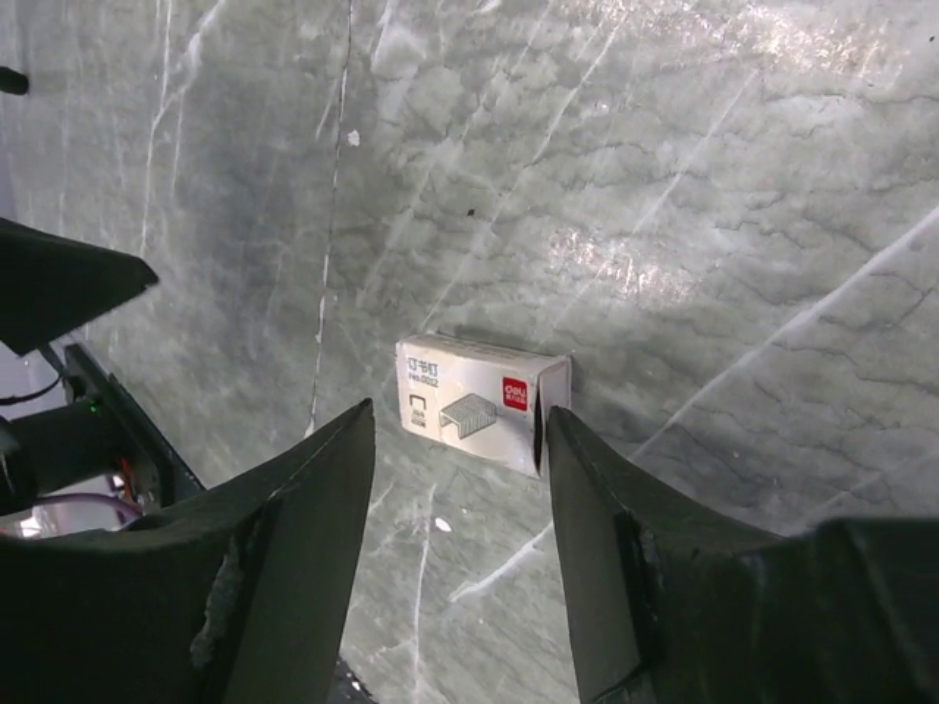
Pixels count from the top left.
the box at pixel column 480, row 399 forward distance from tips along the gripper's pointing direction (cm) ... 1.2
